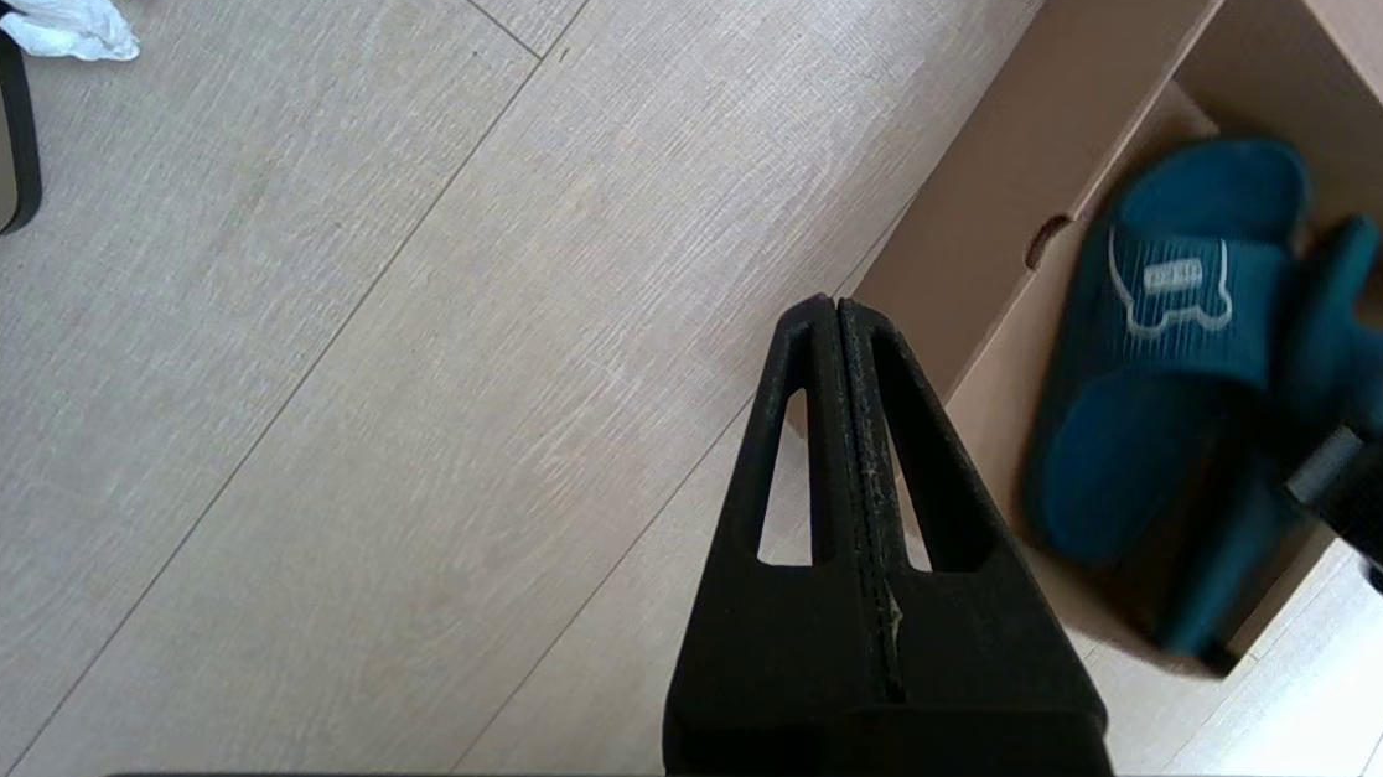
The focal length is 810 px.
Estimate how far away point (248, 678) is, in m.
0.399
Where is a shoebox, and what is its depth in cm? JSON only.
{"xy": [1351, 37], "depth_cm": 39.7}
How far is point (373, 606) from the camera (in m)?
0.410
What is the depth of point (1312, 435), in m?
0.445
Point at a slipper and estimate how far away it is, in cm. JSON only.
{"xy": [1186, 264], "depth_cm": 47.8}
